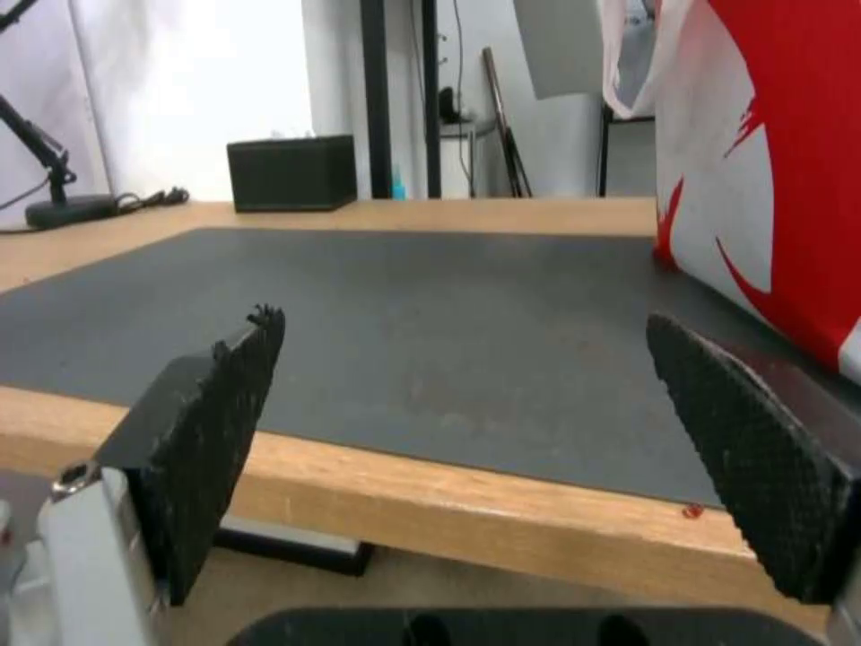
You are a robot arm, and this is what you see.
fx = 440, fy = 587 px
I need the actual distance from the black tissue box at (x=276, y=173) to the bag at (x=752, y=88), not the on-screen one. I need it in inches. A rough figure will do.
28 inches.
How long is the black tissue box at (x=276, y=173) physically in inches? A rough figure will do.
9 inches.
